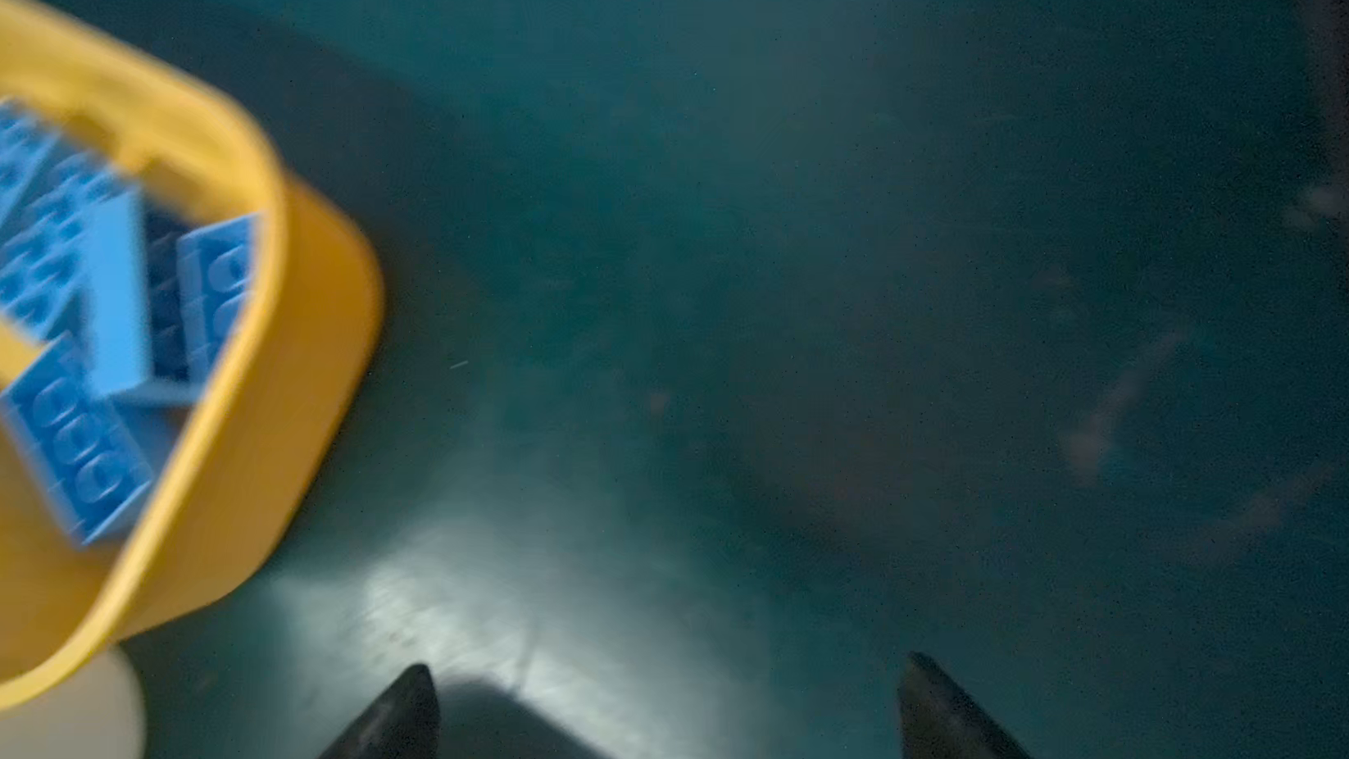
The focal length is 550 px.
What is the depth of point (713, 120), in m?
0.202
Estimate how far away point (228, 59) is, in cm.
23.1
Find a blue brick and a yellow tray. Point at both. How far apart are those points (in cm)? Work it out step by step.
Blue brick: pixel (216, 248), depth ≈ 19.6 cm
Yellow tray: pixel (3, 607), depth ≈ 16.1 cm
Difference in the image plane ≈ 11.1 cm
Depth difference = 19.6 − 16.1 = 3.5 cm
Distance = √(difference in the image plane² + depth difference²) = √(11.1² + 3.5²) = 11.6 cm
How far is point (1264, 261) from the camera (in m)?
0.175
